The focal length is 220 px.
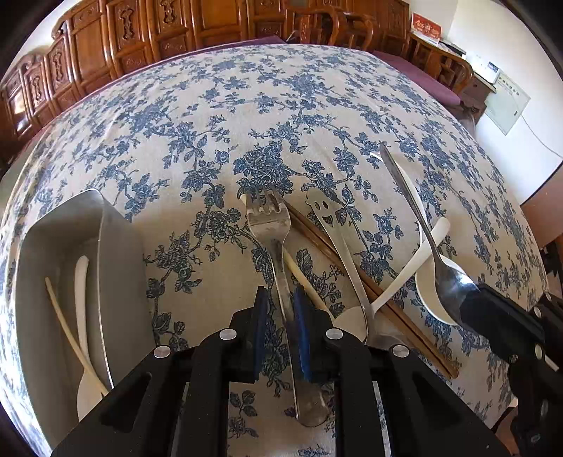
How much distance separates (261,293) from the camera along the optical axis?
4.46 inches

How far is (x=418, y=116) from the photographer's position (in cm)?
25.2

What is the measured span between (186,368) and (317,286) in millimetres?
94

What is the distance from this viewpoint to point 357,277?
139 millimetres

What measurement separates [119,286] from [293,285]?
0.351 ft

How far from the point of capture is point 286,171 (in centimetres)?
17.7

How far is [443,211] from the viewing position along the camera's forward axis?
0.170 m

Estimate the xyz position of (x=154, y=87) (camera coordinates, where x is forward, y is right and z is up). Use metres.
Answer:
(0.267, -0.228, 0.274)

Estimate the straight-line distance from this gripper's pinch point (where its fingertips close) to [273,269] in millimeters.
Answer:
17

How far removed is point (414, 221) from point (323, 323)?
0.433ft

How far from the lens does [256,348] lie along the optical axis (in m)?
0.076

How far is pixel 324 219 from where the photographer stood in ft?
0.517

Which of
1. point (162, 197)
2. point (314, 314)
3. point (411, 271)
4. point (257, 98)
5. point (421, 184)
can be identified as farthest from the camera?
point (257, 98)

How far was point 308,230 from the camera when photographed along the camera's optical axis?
0.152m

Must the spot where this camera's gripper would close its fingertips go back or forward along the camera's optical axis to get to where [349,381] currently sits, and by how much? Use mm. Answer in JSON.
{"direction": "back", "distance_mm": 76}

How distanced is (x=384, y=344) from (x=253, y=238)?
0.380 ft

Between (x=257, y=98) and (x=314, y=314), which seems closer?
(x=314, y=314)

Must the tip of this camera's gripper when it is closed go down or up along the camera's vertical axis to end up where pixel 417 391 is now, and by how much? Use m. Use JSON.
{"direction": "down", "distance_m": 0.017}

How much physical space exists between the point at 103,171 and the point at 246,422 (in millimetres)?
276

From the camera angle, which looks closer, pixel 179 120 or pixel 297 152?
pixel 297 152

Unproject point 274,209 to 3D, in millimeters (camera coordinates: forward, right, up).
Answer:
(140, -4, 19)

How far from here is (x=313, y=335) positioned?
0.080 m

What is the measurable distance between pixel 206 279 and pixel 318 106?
23.3 centimetres

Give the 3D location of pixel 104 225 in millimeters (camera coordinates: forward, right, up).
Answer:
(91, -99, 7)

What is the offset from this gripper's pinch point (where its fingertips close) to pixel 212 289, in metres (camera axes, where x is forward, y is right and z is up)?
(0.001, -0.044, 0.002)

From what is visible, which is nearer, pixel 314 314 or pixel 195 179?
pixel 314 314

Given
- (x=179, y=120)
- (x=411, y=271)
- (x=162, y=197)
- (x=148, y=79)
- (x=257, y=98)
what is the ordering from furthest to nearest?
(x=148, y=79) > (x=257, y=98) > (x=179, y=120) > (x=162, y=197) > (x=411, y=271)
